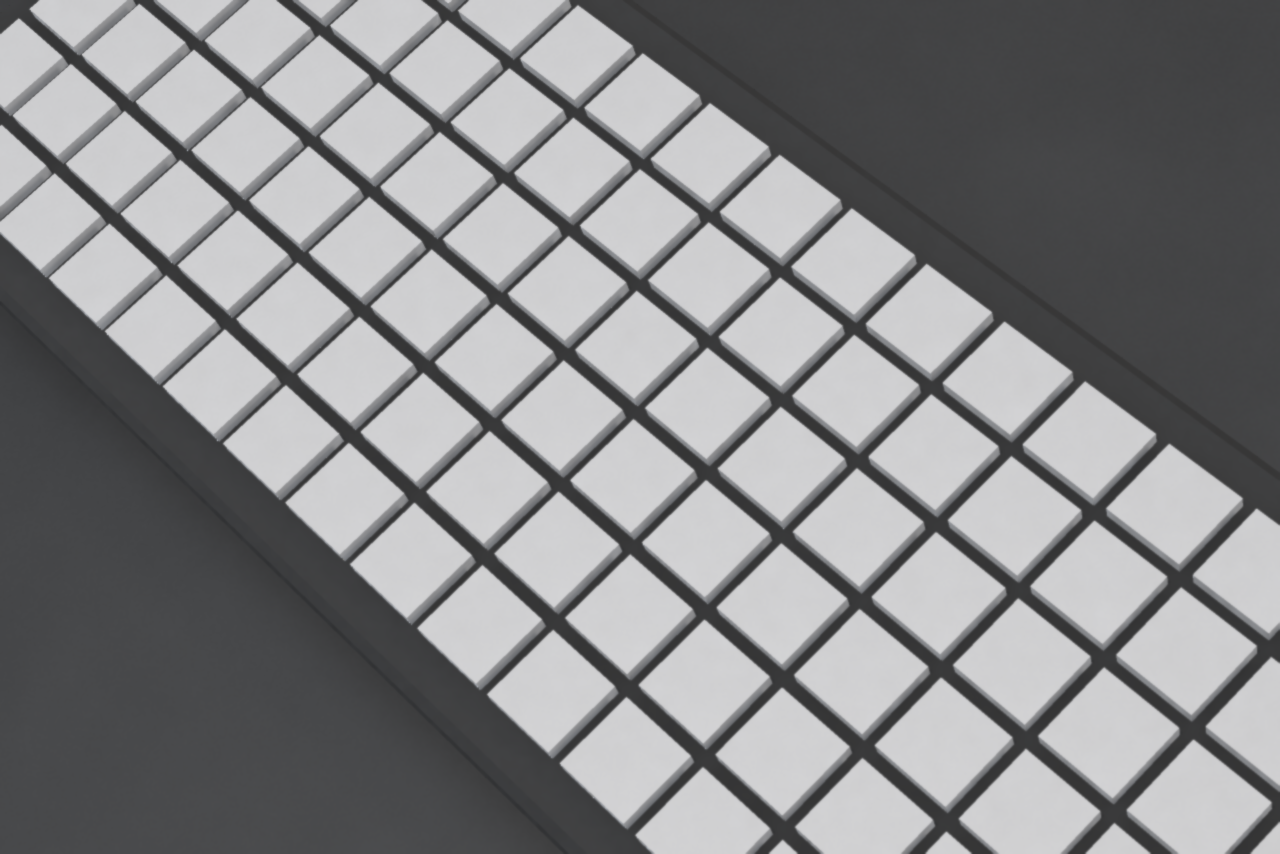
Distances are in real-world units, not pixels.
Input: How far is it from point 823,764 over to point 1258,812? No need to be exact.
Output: 3 inches
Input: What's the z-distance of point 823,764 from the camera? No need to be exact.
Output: 17 inches
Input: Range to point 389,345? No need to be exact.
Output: 19 inches
